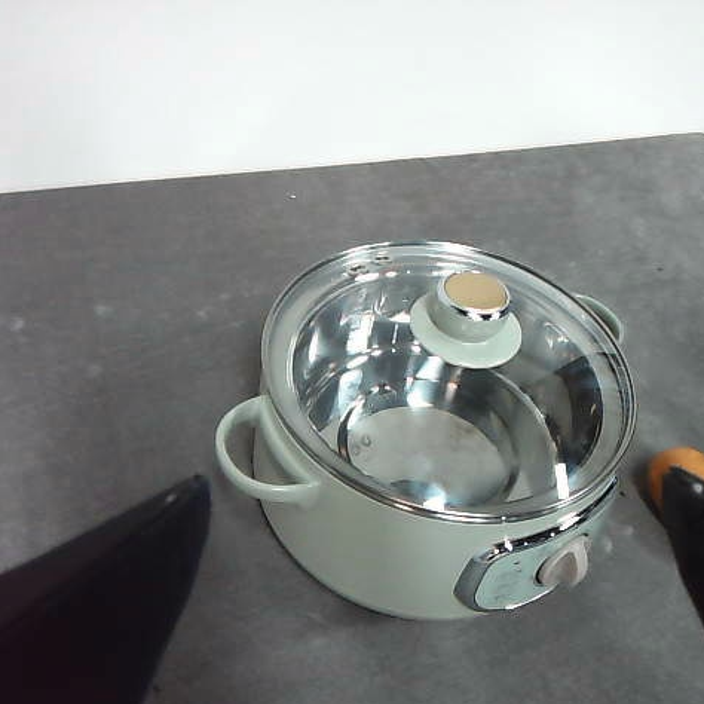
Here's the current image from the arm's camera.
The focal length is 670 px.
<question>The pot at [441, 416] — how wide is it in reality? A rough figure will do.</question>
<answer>About 224 millimeters</answer>
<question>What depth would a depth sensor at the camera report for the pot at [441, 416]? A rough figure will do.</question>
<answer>About 546 millimeters</answer>
